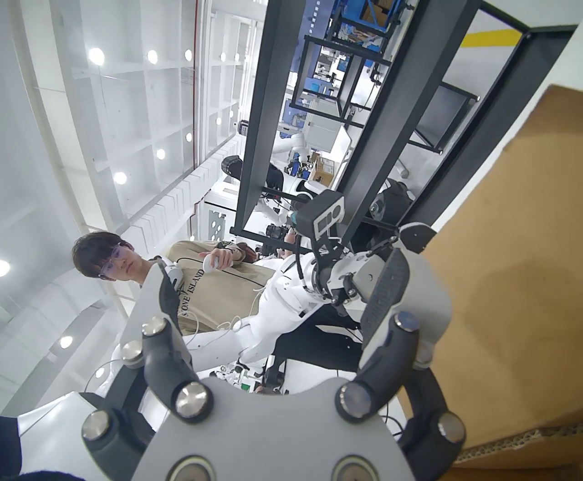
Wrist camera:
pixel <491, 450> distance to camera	11.3 centimetres
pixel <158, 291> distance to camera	9.3 centimetres
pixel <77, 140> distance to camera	282.7 centimetres
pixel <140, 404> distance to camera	6.8 centimetres
